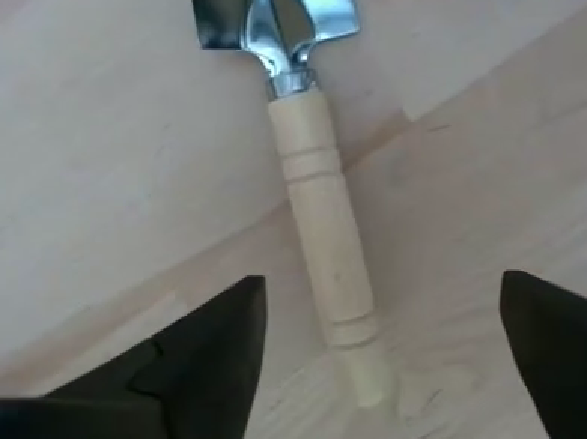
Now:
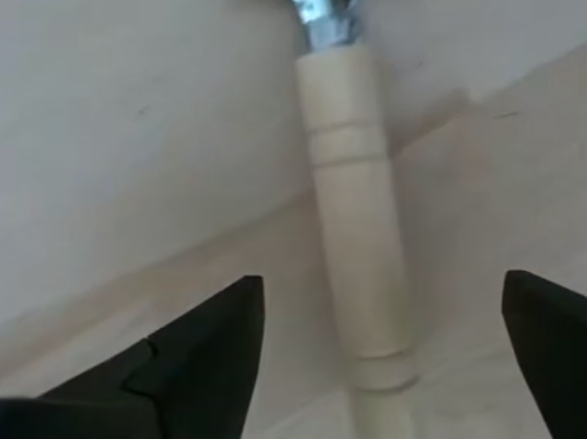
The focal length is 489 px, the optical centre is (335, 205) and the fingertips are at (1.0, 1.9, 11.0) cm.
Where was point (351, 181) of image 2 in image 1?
[315, 192]
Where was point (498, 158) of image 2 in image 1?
[439, 161]
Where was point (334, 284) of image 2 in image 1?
[315, 269]
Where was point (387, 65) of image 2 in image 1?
[340, 98]
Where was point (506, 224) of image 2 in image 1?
[452, 213]
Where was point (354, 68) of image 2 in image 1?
[309, 108]
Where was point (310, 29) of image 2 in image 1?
[274, 82]
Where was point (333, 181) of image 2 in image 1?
[302, 193]
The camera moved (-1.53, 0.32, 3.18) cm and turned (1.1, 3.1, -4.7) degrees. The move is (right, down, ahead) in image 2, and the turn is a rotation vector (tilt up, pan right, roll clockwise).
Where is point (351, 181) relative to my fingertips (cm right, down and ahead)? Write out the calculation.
Same point in image 1: (315, 192)
Lens distortion: small
Without the rotation = (315, 192) rotated by (-1.1, -3.1, 4.7) degrees = (289, 199)
Shift in x = 289 - 351 = -62 px
Pixels from centre = 289 - 335 = -46 px
Depth = (focal length · move right - pixels from centre · move ahead) / shift = (489 · (-1.53) - (-46) · 3.18) / (-62) = (-748.17 - (-146.28)) / (-62) = -601.89 / (-62) = 9.7 cm
Right of the camera = (x - centre x) · depth / focal length = (351 - 335) · 9.7 / 489 = 0.3 cm
Down from the camera = (y - centre y) · depth / focal length = (181 - 205) · 9.7 / 489 = -0.5 cm
Offset = (right, down, depth) - fingertips = (0.3, -0.5, 9.7) - (1.0, 1.9, 11.0) = (-0.7, -2.4, -1.3) cm
Would closing now pinch that exact spot? no
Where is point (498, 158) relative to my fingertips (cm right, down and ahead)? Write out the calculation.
Same point in image 1: (439, 161)
Lens distortion: small
Without the rotation = (439, 161) rotated by (-1.1, -3.1, 4.7) degrees = (414, 178)
Shift in x = 414 - 498 = -84 px
Pixels from centre = 414 - 335 = 79 px
Depth = (focal length · move right - pixels from centre · move ahead) / shift = (489 · (-1.53) - 79 · 3.18) / (-84) = (-748.17 - 251.22) / (-84) = -999.39 / (-84) = 11.9 cm
Right of the camera = (x - centre x) · depth / focal length = (498 - 335) · 11.9 / 489 = 4.0 cm
Down from the camera = (y - centre y) · depth / focal length = (158 - 205) · 11.9 / 489 = -1.1 cm
Offset = (right, down, depth) - fingertips = (4.0, -1.1, 11.9) - (1.0, 1.9, 11.0) = (3.0, -3.0, 0.9) cm
Would closing now pinch that exact spot? no
